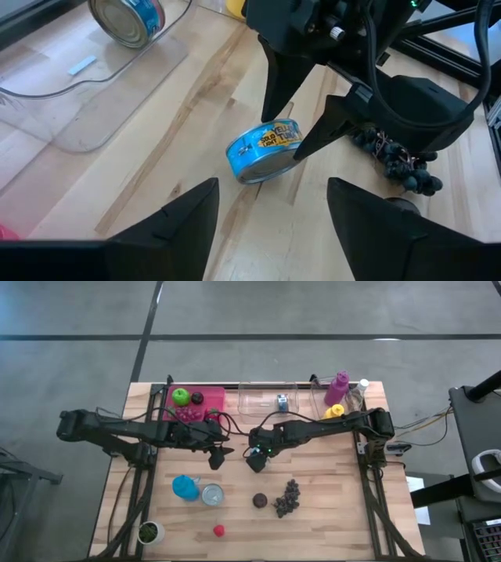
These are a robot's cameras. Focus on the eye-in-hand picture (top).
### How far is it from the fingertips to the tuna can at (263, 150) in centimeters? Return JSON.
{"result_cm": 12.6}

